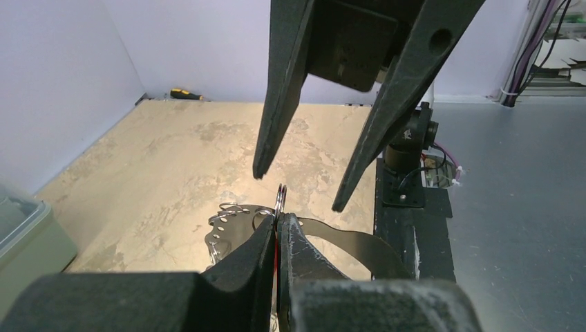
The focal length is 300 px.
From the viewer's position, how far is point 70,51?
0.719 metres

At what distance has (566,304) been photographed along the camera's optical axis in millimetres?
375

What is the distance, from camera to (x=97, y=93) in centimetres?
79.8

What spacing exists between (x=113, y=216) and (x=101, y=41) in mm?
520

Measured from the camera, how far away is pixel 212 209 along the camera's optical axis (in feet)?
1.831

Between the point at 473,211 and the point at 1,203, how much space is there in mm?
697

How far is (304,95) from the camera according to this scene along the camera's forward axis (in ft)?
2.743

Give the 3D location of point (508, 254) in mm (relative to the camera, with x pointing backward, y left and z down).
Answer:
(-431, -310, 128)

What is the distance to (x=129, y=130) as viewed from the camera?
797 mm

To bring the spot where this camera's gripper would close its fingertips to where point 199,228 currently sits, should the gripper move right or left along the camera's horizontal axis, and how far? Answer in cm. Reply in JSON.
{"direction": "left", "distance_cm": 16.5}

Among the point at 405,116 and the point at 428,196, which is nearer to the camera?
the point at 405,116

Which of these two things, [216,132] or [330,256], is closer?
[330,256]

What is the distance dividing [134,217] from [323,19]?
1.807 feet

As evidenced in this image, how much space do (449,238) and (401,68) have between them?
41.9 cm

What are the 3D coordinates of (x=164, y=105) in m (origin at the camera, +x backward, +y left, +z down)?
(-0.880, 0.391, -0.183)

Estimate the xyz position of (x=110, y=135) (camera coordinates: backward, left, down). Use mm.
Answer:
(-791, 499, -86)

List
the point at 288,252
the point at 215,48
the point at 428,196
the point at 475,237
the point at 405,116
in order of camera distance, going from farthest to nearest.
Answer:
1. the point at 215,48
2. the point at 428,196
3. the point at 475,237
4. the point at 405,116
5. the point at 288,252

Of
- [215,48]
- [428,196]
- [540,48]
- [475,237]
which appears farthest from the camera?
[215,48]

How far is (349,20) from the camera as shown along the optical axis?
0.467ft

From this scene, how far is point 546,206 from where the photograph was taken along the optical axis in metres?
0.485

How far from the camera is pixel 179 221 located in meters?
0.543

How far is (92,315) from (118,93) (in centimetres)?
99.9

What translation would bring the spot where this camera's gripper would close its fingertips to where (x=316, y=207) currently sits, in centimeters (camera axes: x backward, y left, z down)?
(-39.1, -4.3, 4.9)

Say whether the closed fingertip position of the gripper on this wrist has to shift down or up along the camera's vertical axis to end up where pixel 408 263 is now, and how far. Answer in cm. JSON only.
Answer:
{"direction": "down", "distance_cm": 11.8}

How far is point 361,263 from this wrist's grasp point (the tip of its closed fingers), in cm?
33.7

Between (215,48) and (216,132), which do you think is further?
(215,48)

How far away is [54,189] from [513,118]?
40.69 inches
